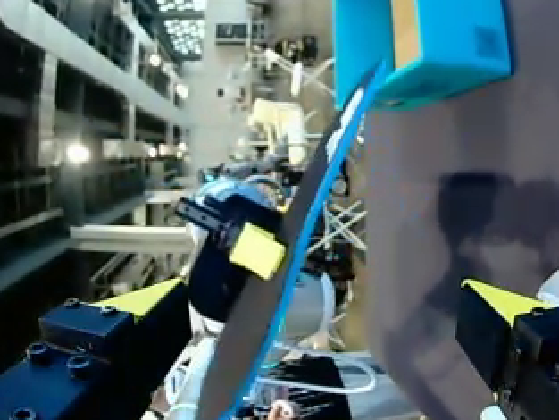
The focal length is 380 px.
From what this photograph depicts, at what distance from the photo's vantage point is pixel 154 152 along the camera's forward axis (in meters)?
7.267

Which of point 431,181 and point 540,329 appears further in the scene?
point 431,181

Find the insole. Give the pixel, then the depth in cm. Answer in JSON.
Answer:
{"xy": [284, 267], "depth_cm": 20.9}

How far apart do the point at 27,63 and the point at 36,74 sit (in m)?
0.275

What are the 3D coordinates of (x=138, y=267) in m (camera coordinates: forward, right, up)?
(7.063, -2.793, -1.192)

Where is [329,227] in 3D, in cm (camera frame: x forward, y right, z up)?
(297.2, 39.3, -14.4)

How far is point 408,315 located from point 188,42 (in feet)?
25.056

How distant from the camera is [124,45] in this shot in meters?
6.867

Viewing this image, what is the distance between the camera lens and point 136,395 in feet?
0.265

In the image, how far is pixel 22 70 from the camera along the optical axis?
460.6 centimetres

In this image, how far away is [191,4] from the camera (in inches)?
268.02

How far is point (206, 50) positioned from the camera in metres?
6.743

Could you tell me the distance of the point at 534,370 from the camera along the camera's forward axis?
0.061 m

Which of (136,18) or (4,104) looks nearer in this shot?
(4,104)

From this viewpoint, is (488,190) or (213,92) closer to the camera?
(488,190)

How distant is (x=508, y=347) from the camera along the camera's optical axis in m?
0.075

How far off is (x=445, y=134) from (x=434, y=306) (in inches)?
12.63

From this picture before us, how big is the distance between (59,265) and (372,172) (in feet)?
20.708
